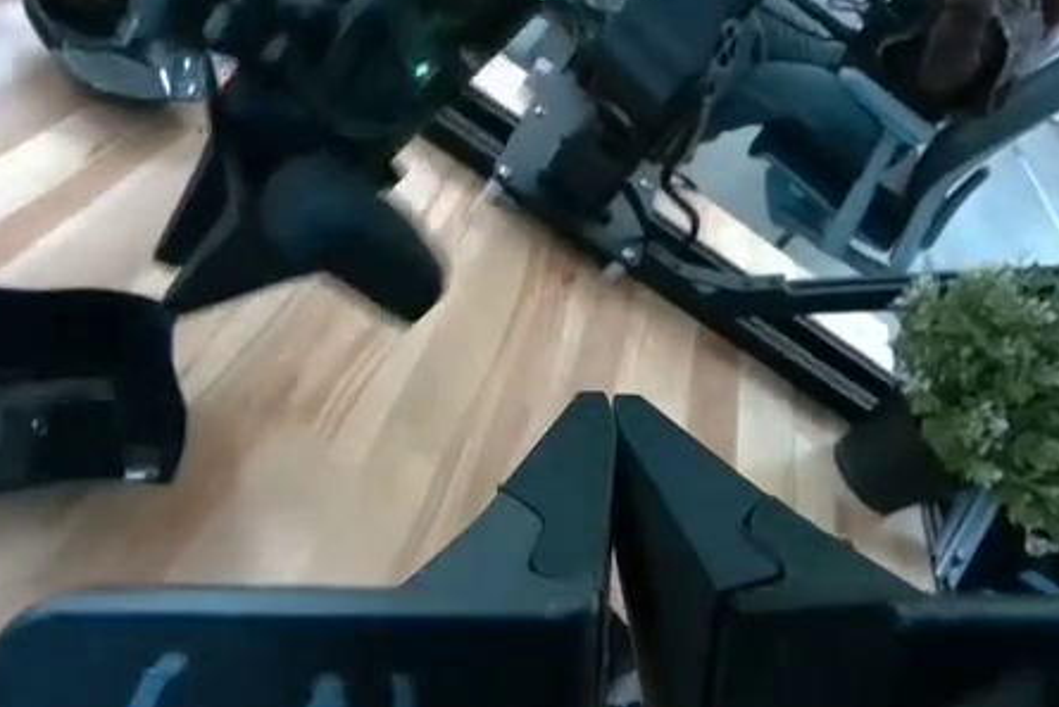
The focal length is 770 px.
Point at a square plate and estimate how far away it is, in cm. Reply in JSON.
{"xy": [34, 391], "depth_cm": 30.5}
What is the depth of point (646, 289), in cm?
59.3
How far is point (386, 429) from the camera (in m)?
0.39
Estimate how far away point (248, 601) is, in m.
0.03
